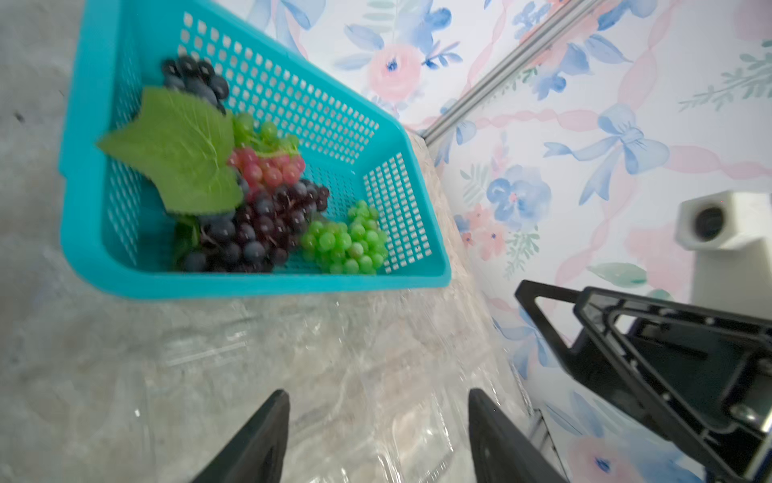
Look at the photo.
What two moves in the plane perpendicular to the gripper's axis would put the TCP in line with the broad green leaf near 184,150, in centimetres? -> left 12.7, up 6.1
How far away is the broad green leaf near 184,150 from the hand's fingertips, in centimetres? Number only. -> 18.5
